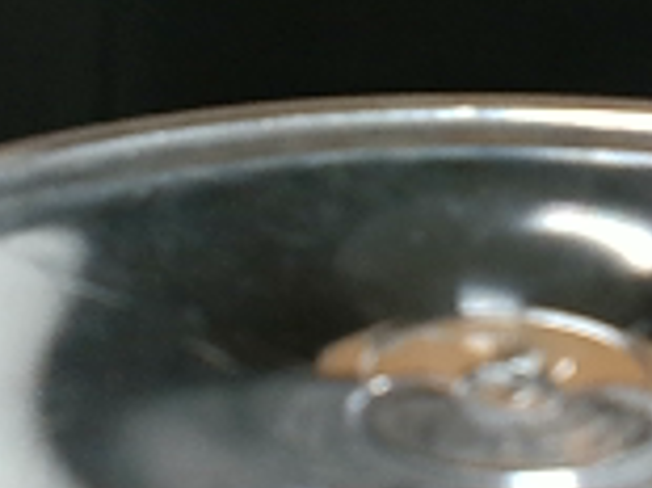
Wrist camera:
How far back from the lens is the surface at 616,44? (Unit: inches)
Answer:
29.2 inches
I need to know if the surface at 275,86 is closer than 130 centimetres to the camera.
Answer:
yes
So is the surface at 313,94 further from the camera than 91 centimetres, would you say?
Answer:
no
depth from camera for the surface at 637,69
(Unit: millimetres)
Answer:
750 millimetres
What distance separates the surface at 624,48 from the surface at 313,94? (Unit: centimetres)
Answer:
19.2 centimetres
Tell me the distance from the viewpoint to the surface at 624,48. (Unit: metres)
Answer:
0.743 metres
